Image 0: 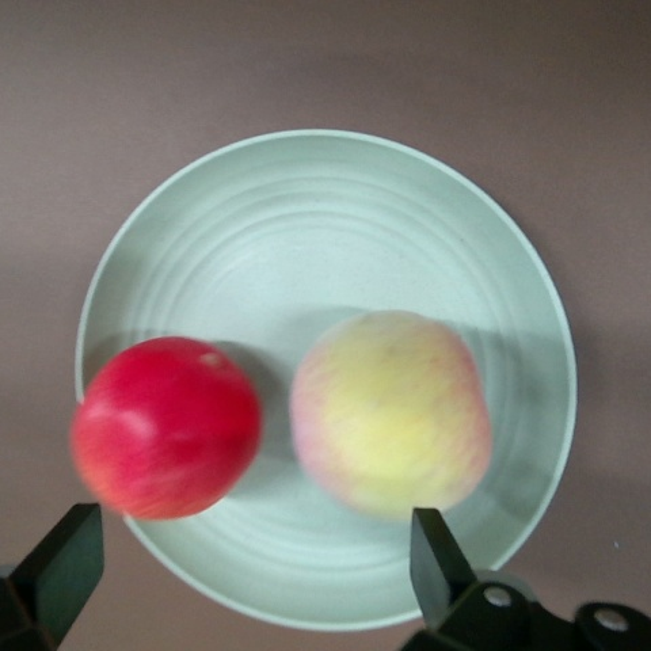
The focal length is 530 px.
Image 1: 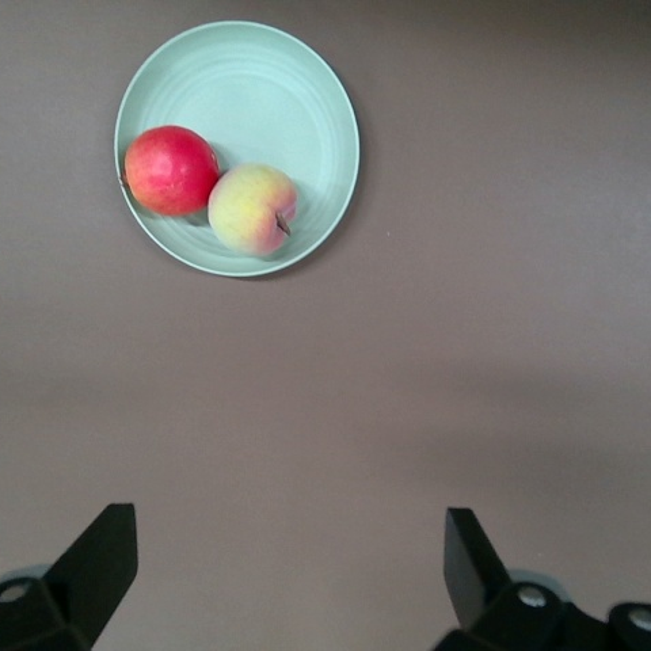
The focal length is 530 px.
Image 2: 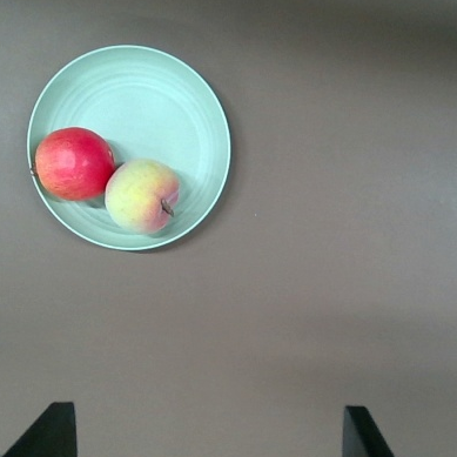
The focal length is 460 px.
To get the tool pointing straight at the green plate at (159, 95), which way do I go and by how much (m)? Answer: 0.083 m to the left and 0.194 m up, roughly.
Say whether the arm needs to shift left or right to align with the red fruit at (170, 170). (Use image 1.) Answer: My answer: left.
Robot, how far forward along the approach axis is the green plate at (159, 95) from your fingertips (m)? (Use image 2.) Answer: That'd be 0.385 m.
